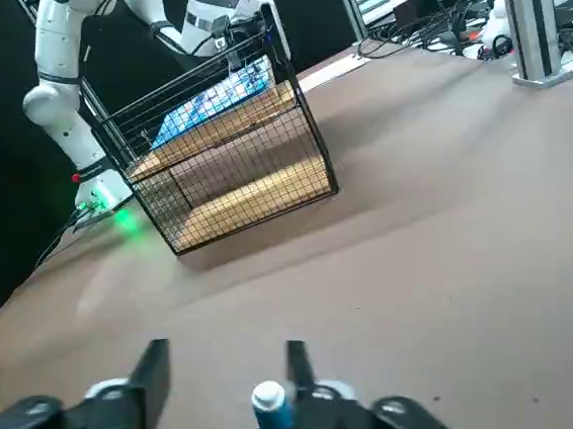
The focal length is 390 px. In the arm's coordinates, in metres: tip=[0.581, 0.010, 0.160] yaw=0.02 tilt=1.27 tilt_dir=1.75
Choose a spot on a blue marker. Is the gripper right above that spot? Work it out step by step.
Blue marker: pixel (269, 408)
Where the gripper would land: (262, 402)
Offset right in the image ≈ 0.003 m
Offset up in the image ≈ -0.003 m
Image right, in the arm's axes = (cos(yaw), sin(yaw)) = (cos(0.02), sin(0.02)) = (1.000, 0.020)
Image up, in the arm's axes = (-sin(yaw), cos(yaw)) = (-0.020, 1.000)
Move = offset right · image right + offset up · image up = 0.003 · (1.000, 0.020) + (-0.003) · (-0.020, 1.000) = (0.003, -0.003) m
Goal = tip + move = (0.581, 0.010) + (0.003, -0.003) = (0.584, 0.007) m
Length of the move = √(0.003² + (-0.003)²) = 0.004 m
Lined up (within 0.02 m)? 0.004 < 0.02, so yes
